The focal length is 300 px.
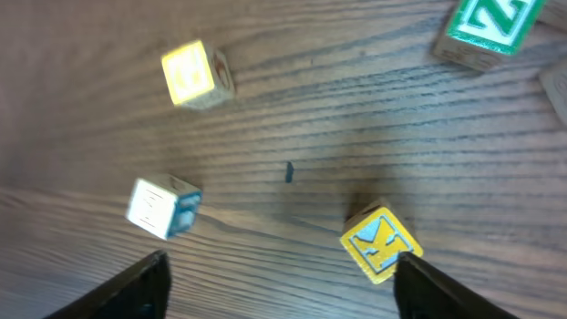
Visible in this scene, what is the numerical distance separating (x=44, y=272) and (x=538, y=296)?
360mm

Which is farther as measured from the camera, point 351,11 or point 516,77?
point 351,11

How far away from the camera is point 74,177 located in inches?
9.53

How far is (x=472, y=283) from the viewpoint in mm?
163

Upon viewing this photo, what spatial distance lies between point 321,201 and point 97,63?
0.672ft

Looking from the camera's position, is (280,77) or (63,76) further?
(63,76)

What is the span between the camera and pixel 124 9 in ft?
0.727

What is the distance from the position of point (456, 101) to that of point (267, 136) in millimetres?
111

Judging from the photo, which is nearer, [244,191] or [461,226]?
[461,226]

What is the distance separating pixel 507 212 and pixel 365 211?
0.242 ft

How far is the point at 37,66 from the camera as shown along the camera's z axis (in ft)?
0.818

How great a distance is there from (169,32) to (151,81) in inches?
1.48

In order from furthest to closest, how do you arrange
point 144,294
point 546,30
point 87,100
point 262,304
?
point 87,100
point 262,304
point 546,30
point 144,294

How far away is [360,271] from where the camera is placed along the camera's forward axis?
0.589 feet

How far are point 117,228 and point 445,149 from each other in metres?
0.239

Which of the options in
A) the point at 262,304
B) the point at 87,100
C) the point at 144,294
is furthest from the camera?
the point at 87,100

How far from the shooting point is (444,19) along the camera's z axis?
161 mm

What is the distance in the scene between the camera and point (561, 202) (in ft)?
0.491

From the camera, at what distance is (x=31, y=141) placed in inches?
10.02

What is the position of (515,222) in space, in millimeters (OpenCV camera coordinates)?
(123, 33, 156)

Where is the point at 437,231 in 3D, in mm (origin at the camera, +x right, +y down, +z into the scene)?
(87, 40, 167)

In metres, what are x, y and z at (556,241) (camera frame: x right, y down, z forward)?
(0.140, 0.042, 0.151)

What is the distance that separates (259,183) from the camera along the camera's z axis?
0.196 m
